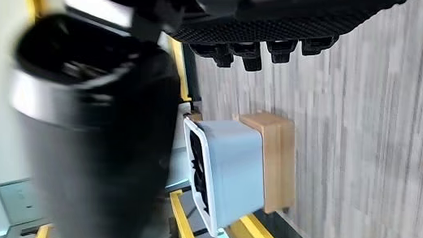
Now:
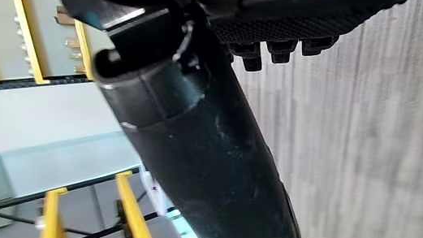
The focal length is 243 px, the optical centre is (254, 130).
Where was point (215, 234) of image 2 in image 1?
on the gripper
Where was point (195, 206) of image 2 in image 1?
on the gripper
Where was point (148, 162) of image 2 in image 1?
on the gripper
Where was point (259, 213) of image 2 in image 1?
on the gripper
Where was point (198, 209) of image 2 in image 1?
on the gripper
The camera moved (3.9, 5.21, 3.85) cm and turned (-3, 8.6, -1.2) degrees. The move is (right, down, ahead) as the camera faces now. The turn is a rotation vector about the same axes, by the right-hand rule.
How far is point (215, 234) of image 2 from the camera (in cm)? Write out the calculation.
Match in image 1: it moves with the camera, so can't triangulate
Depth ≈ 7.0 cm
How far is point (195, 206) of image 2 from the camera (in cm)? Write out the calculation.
Match in image 1: it moves with the camera, so can't triangulate
Depth ≈ 6.5 cm
